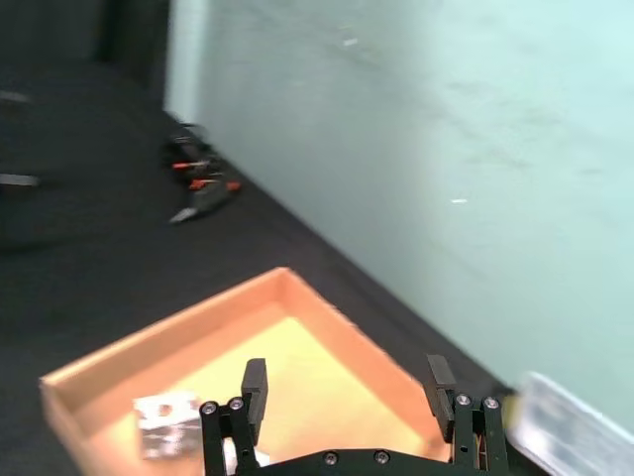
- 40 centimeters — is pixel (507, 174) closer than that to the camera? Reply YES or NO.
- NO
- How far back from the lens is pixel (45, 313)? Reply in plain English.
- 29.0 centimeters, roughly.
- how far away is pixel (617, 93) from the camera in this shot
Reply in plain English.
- It's about 49.3 centimeters away.
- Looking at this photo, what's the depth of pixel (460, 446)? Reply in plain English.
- 11.9 centimeters from the camera.
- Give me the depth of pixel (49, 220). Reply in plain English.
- 36.3 centimeters, roughly.
